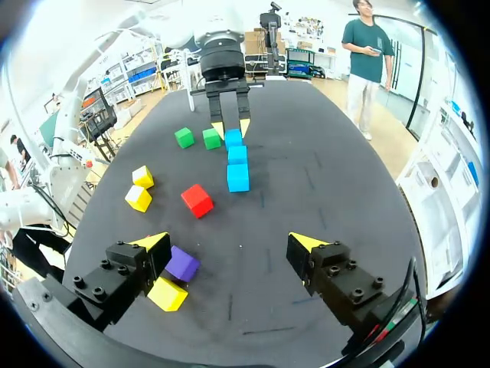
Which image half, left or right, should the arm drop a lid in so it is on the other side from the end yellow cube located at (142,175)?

Right.

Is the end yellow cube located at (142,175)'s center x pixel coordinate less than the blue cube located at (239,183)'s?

Yes.

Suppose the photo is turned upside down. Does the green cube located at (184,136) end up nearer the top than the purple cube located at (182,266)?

No.

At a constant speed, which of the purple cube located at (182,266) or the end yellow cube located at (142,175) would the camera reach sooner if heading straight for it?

The purple cube.

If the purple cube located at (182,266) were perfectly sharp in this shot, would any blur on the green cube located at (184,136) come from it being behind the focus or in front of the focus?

Behind the focus.

